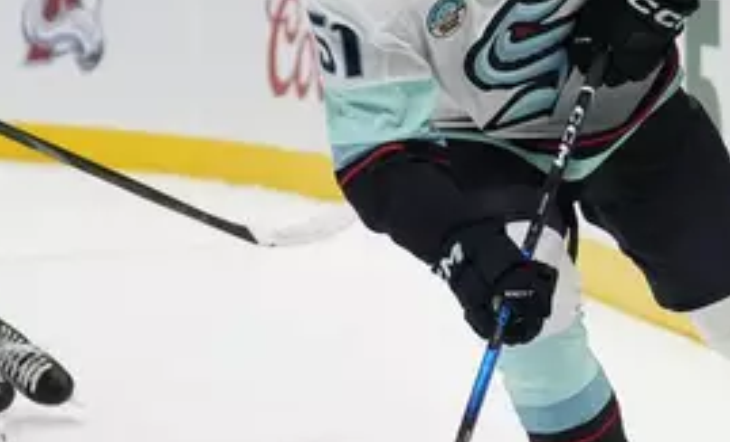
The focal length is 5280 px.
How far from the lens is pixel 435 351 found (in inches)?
413

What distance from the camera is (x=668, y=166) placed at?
22.3ft

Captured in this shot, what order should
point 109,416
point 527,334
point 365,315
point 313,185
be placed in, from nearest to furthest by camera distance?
1. point 527,334
2. point 109,416
3. point 365,315
4. point 313,185

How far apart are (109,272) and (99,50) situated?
14.9 ft

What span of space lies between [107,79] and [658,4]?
426 inches

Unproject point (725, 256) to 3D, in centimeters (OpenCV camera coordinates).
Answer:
(47, 5, 681)

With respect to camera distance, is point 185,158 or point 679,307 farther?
point 185,158

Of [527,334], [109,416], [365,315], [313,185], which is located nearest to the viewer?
[527,334]

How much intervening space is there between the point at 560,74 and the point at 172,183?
967 centimetres

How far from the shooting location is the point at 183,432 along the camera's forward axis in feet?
29.7

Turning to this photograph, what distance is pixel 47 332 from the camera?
11.1 metres

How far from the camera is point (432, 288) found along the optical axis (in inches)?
470

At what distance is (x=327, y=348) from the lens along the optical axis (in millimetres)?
10612

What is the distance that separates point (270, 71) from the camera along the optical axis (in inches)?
620

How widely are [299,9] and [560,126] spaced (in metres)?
8.75

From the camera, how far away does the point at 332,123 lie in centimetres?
615

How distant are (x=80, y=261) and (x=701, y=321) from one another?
20.3 feet

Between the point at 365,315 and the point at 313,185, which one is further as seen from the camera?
the point at 313,185

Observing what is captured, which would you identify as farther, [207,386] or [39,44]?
[39,44]

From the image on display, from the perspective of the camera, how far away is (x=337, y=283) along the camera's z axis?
12.2m

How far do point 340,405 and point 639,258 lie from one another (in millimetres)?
2490

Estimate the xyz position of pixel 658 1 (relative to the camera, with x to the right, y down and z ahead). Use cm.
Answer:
(35, -27, 638)

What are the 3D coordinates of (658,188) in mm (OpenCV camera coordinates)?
(378, -42, 6812)
